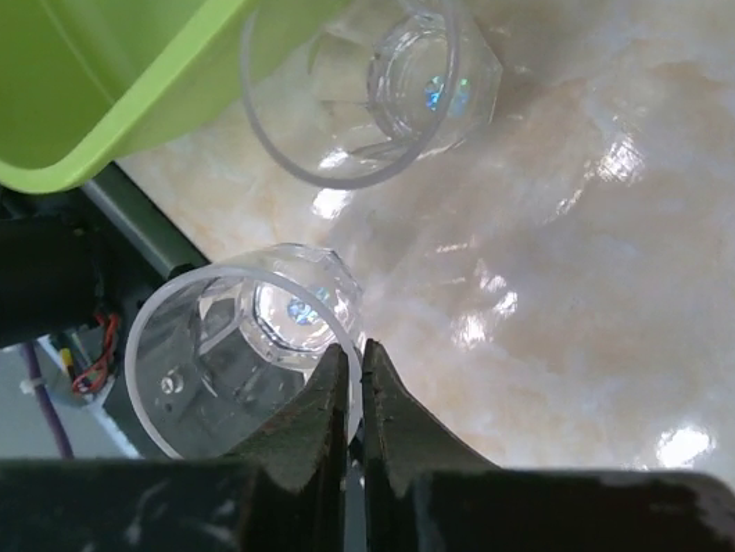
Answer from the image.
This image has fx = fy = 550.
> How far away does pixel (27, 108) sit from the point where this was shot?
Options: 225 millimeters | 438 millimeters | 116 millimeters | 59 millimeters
225 millimeters
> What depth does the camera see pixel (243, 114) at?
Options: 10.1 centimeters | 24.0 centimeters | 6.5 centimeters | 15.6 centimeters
24.0 centimeters
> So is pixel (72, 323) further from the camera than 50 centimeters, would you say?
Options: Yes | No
No
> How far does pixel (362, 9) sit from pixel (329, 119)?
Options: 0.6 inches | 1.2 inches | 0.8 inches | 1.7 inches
1.7 inches
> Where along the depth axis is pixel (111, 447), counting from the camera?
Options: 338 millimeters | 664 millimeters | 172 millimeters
338 millimeters
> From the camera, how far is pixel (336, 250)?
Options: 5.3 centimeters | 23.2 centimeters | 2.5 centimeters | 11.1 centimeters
23.2 centimeters
